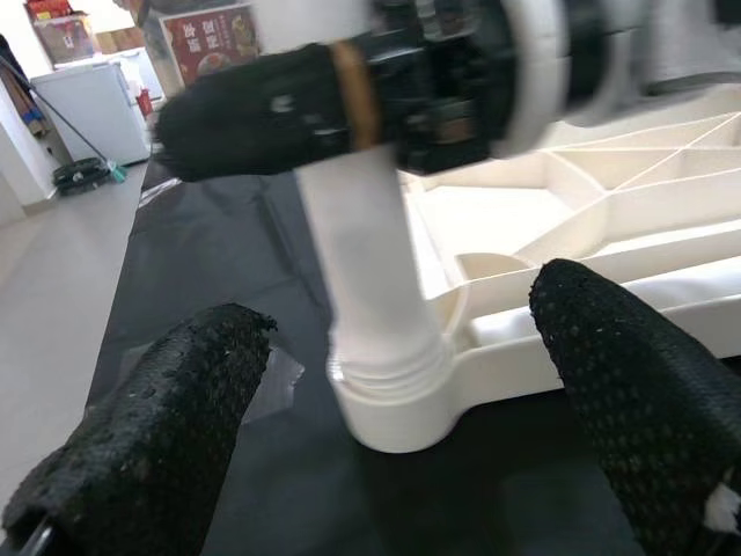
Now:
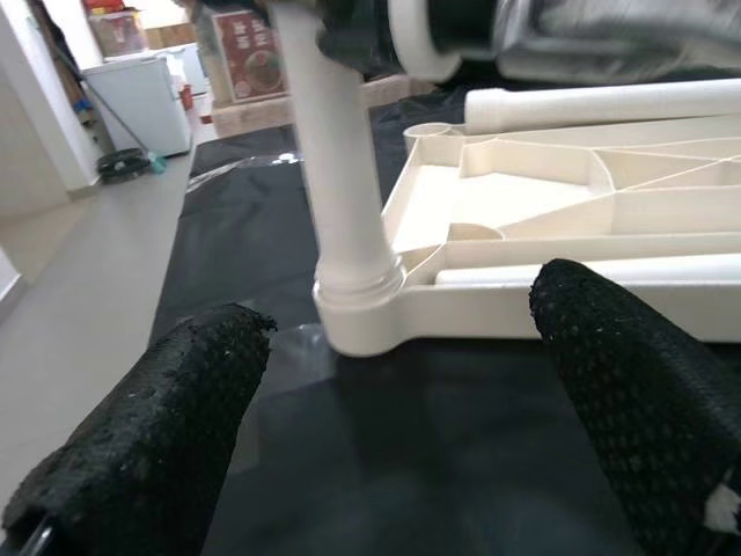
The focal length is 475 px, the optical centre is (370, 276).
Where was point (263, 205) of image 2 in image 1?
[219, 218]
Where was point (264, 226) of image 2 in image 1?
[220, 241]
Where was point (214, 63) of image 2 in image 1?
[165, 67]
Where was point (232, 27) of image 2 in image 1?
[181, 29]
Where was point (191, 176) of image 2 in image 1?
[143, 190]
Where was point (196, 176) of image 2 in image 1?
[148, 189]
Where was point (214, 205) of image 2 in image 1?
[167, 221]
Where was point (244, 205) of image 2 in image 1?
[199, 219]
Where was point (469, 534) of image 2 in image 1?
out of view
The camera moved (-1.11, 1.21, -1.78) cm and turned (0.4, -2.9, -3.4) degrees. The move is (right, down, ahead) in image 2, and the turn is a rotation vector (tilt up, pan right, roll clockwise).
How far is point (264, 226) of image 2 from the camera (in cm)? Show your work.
Same point in image 1: (220, 241)
Lens distortion: small
Without the rotation = (220, 241) rotated by (-0.4, 2.9, 3.4) degrees = (248, 237)
Shift in x = 248 − 264 = -16 px
Pixels from centre = 248 − 370 = -122 px
Depth = (focal length × move right − pixels from centre × move ahead) / shift = (475 × (-1.11) − (-122) × (-1.78)) / (-16) = (-527.25 − 217.16) / (-16) = -744.41 / (-16) = 46.5 cm
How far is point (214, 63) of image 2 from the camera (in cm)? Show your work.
Same point in image 1: (165, 67)
Lens distortion: small
Without the rotation = (165, 67) rotated by (-0.4, 2.9, 3.4) degrees = (206, 64)
Shift in x = 206 − 214 = -8 px, too small to triangulate
Depth by eye ≈ 106.3 cm
